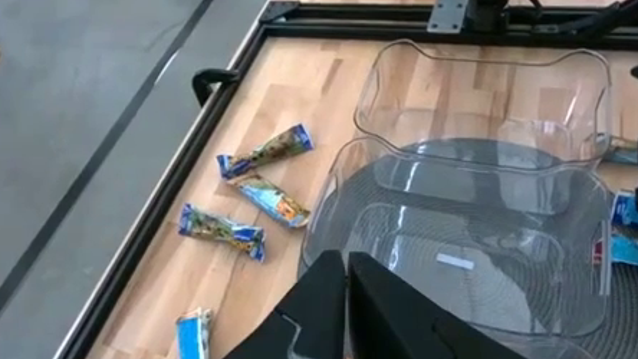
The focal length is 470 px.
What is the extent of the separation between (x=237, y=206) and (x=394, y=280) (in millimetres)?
541

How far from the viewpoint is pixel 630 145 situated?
547mm

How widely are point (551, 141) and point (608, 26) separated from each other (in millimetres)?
198

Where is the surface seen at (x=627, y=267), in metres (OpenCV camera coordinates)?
(0.312, 0.090, 0.478)

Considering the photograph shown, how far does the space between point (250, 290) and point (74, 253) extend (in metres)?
1.45

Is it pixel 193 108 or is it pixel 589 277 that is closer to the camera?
pixel 589 277

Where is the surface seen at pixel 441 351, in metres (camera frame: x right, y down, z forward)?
(0.016, 0.023, 0.062)

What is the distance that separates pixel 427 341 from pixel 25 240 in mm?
2099

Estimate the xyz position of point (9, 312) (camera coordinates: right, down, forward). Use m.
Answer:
(-1.104, 0.474, 1.593)

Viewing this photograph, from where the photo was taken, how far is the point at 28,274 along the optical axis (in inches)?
66.12

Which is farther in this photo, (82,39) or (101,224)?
(82,39)

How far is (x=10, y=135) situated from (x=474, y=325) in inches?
95.37

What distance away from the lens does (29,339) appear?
1.51 metres

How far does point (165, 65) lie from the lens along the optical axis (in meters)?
2.30

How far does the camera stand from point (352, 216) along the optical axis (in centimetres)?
57.2

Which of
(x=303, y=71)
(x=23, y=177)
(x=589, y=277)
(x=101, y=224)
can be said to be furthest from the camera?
(x=23, y=177)

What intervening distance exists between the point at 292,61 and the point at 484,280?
470 millimetres

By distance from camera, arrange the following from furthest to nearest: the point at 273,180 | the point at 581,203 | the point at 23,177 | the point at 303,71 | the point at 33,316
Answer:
the point at 23,177 > the point at 33,316 > the point at 303,71 > the point at 273,180 > the point at 581,203

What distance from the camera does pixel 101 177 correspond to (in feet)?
6.30

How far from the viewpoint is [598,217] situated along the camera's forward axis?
515 millimetres

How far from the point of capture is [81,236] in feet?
5.74

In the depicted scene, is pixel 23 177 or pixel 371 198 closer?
pixel 371 198

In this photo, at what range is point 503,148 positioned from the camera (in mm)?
592
